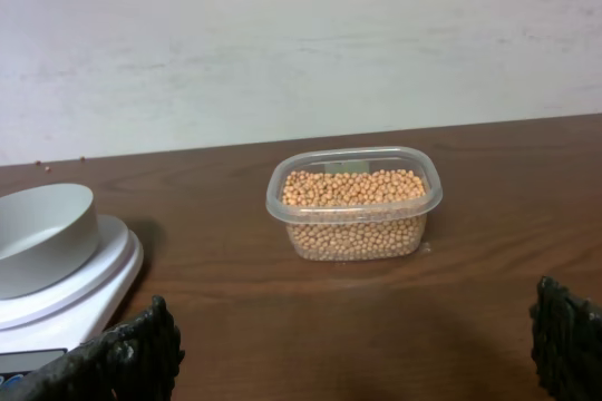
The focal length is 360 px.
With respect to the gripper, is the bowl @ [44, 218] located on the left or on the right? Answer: Left.
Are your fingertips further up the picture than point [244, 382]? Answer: Yes.
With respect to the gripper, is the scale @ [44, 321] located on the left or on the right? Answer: Left.
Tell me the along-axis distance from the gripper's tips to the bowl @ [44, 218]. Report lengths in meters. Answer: ~0.239 meters.
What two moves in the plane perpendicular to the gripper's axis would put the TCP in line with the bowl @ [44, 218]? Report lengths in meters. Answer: Left: 0.298 meters; down: 0.094 meters.
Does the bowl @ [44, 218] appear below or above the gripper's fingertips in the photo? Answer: Above.
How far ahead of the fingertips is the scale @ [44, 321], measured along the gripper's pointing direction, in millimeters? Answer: ~145 millimeters.
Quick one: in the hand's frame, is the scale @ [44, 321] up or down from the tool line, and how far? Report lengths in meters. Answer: Down: 0.136 meters.
